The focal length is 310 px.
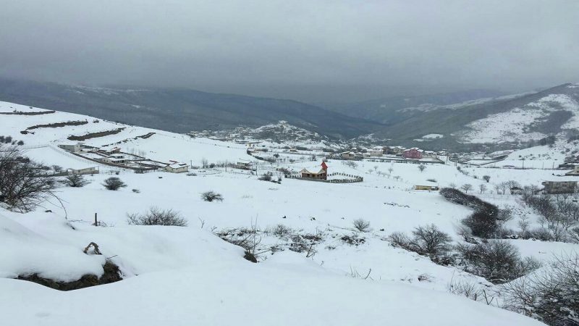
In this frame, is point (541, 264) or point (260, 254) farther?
point (541, 264)

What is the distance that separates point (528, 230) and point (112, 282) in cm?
4047

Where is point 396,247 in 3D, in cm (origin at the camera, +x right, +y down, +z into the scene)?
(464, 367, 1366)

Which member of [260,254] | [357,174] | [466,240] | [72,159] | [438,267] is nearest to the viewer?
[260,254]

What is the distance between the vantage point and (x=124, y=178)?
127ft

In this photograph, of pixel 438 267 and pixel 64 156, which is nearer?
pixel 438 267

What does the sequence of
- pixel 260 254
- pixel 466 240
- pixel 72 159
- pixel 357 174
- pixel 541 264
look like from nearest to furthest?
1. pixel 260 254
2. pixel 541 264
3. pixel 466 240
4. pixel 72 159
5. pixel 357 174

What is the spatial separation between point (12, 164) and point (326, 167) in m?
60.9

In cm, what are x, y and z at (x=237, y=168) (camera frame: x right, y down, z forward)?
(-1191, 123, 7138)

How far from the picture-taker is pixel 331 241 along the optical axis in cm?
1420

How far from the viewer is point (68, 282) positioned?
319 centimetres

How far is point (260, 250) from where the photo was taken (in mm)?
9320

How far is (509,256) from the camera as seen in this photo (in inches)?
625

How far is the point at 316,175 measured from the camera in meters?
63.8

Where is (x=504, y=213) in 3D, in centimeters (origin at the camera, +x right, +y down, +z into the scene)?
(2588, 605, 3778)

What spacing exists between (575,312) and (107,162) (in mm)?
68082

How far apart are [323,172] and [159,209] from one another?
156 ft

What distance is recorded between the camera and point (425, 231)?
22750 millimetres

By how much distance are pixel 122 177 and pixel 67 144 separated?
3906 cm

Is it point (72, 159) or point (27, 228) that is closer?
point (27, 228)

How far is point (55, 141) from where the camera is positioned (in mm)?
70438

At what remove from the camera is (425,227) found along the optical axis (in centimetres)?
2523

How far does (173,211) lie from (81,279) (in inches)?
720
